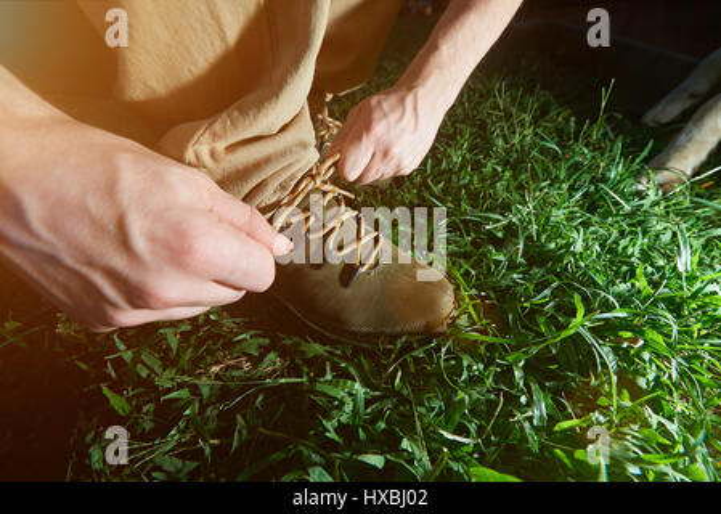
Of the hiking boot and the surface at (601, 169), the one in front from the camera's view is the hiking boot.
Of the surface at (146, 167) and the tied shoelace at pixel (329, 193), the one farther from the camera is the tied shoelace at pixel (329, 193).
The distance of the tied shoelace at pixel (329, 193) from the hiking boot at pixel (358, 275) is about 10cm.
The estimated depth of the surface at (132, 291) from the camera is 33cm.
